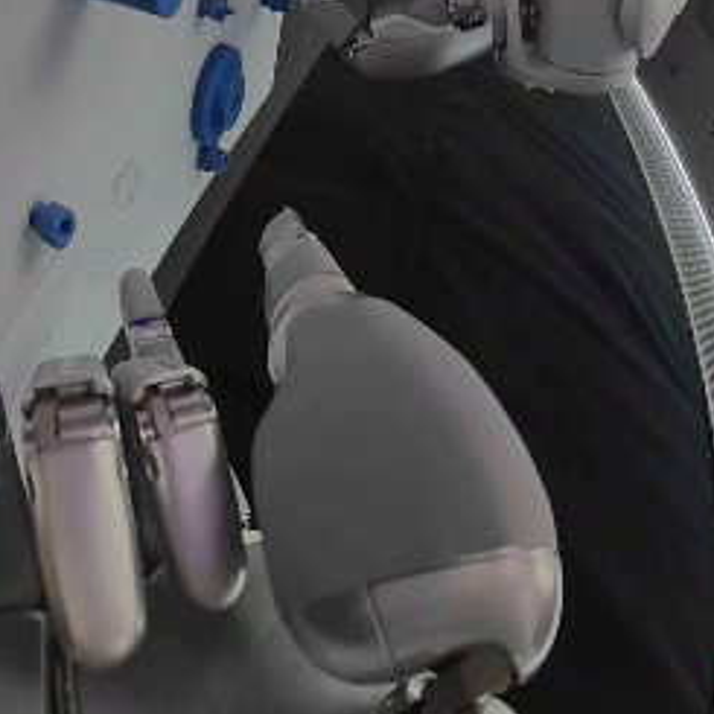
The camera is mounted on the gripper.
**Question:** How far is the spot at pixel column 88, row 97 from where the picture was taken? Round it. Reply in plain English.
**Answer:** The spot at pixel column 88, row 97 appears at a camera distance of 11 cm.

**Question:** Depth estimate for the spot at pixel column 383, row 252, please. Round it. Reply in plain English.
**Answer:** From the viewpoint of this photo, the spot at pixel column 383, row 252 is 85 cm away.

**Question:** From this vantage point, how far off is the spot at pixel column 566, row 351? Round it. Reply in plain English.
**Answer:** The range from the camera to the spot at pixel column 566, row 351 is 96 cm.

**Question:** What's farther from the viewpoint: the spot at pixel column 435, row 173 or the spot at pixel column 362, row 257? Reply in plain English.
**Answer:** Comparing the spot at pixel column 435, row 173 with the spot at pixel column 362, row 257, the object at greater depth is the spot at pixel column 435, row 173.

**Question:** Find the distance between the spot at pixel column 36, row 327 and the camera. Round it. Reply in plain English.
**Answer:** The spot at pixel column 36, row 327 lies at roughly 14 cm from the camera.

**Question:** What is the depth value of the spot at pixel column 65, row 155? Round it. Reply in plain English.
**Answer:** From where the picture was taken, the spot at pixel column 65, row 155 is about 11 cm away.

**Question:** Kindly provide the distance between the spot at pixel column 362, row 257 and the spot at pixel column 88, row 97. Round it. Reply in plain English.
**Answer:** The segment joining the spot at pixel column 362, row 257 and the spot at pixel column 88, row 97 has a length of 72 cm.

**Question:** So how far is the spot at pixel column 383, row 252 from the spot at pixel column 65, row 155? Round it. Reply in plain English.
**Answer:** The estimated distance from the spot at pixel column 65, row 155 to the spot at pixel column 383, row 252 is 77 cm.

